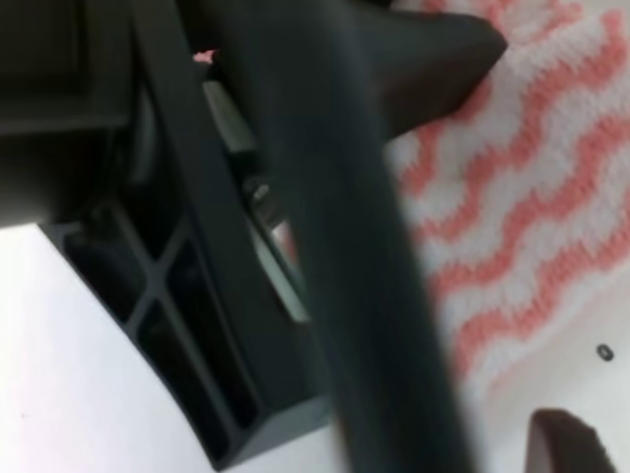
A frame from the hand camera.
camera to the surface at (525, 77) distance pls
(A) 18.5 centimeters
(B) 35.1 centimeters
(A) 18.5 centimeters
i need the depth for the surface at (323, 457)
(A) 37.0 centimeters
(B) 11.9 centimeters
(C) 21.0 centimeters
(C) 21.0 centimeters
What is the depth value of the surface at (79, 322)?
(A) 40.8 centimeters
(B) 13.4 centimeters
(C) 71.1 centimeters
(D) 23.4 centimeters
(D) 23.4 centimeters
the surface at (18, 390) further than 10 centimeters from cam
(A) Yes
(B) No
(A) Yes
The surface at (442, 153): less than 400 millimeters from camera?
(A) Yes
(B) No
(A) Yes
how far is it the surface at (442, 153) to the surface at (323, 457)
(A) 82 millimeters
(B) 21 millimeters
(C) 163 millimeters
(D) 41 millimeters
(A) 82 millimeters
